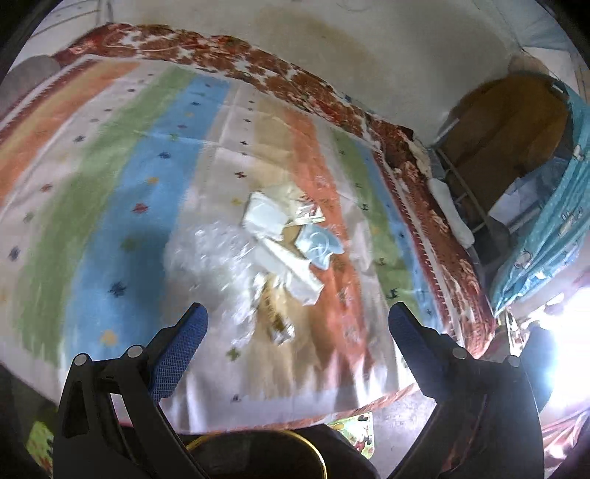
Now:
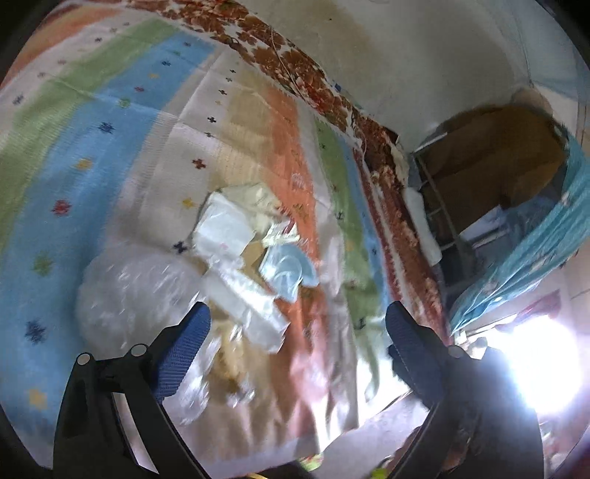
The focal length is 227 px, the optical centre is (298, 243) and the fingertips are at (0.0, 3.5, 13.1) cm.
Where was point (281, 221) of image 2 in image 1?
[306, 204]
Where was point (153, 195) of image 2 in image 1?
[210, 198]
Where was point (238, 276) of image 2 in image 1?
[279, 246]
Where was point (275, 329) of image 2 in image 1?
[311, 289]
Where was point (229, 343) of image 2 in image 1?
[273, 289]
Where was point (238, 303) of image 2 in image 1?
[279, 267]
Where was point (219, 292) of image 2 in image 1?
[264, 258]
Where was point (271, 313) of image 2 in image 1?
[308, 276]
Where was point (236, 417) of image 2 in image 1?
[279, 357]
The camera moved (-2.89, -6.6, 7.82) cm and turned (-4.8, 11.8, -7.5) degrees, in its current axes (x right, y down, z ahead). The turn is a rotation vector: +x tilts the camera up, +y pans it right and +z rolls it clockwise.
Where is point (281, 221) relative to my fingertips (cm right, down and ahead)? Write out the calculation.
In image 1: (306, 204)
Lens distortion: small
Without the rotation = (306, 204) rotated by (4.8, -11.8, 7.5) degrees = (265, 182)
Shift in y = 182 - 221 = -39 px
Pixels from centre = 182 - 243 = -61 px
Depth = (focal length * move down - pixels from centre * move ahead) / shift = (227 * (-6.6) - (-61) * 7.82) / (-39) = (-1498.2 - (-477.02)) / (-39) = -1021.18 / (-39) = 26.2 cm
Right of the camera = (x - centre x) * depth / focal length = (281 - 298) * 26.2 / 227 = -2.0 cm
Down from the camera = (y - centre y) * depth / focal length = (221 - 243) * 26.2 / 227 = -2.5 cm
From the fingertips = (right, down, depth) - fingertips = (-2.0, -2.5, 26.2) - (0.0, 3.5, 13.1) = (-2.0, -6.0, 13.1) cm
Between the fingers? no
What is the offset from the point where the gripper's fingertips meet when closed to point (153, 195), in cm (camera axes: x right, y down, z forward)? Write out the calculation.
In image 1: (210, 198)
Lens distortion: noticeable, but triangulation still works here
Without the rotation = (210, 198) rotated by (4.8, -11.8, 7.5) degrees = (157, 156)
Shift in y = 156 - 195 = -39 px
Pixels from centre = 156 - 243 = -87 px
Depth = (focal length * move down - pixels from centre * move ahead) / shift = (227 * (-6.6) - (-87) * 7.82) / (-39) = (-1498.2 - (-680.34)) / (-39) = -817.86 / (-39) = 21.0 cm
Right of the camera ≈ -16.0 cm
Down from the camera ≈ -5.3 cm
From the fingertips = (right, down, depth) - fingertips = (-16.0, -5.3, 21.0) - (0.0, 3.5, 13.1) = (-16.0, -8.8, 7.9) cm
Between the fingers? no
